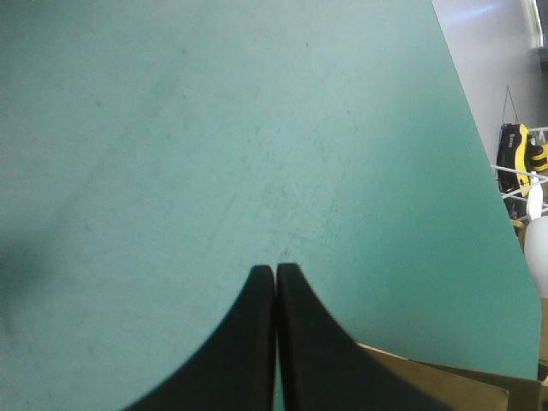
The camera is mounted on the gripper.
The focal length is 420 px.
Q1. farther from camera: the surface at (419, 29) than the surface at (461, 242)? (yes/no)
A1. no

Q2. What's the distance from my viewpoint to the surface at (351, 347)?
A2. Roughly 3.0 in from the viewpoint.

Q3. Determine the distance from the surface at (461, 242) to the surface at (118, 107).
A3. Just about 19.4 in.

Q4. hey which is further back, the surface at (186, 68) or the surface at (118, 107)
A4. The surface at (186, 68), I'd say.

